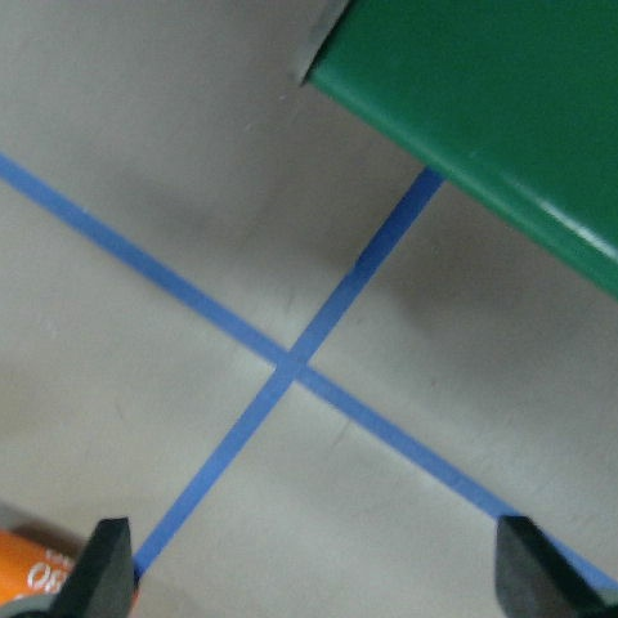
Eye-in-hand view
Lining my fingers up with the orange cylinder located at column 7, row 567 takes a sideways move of 13.3 cm to the left.
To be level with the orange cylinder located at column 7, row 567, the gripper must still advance 10.6 cm.
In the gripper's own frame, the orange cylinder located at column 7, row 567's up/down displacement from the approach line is 7.1 cm down.
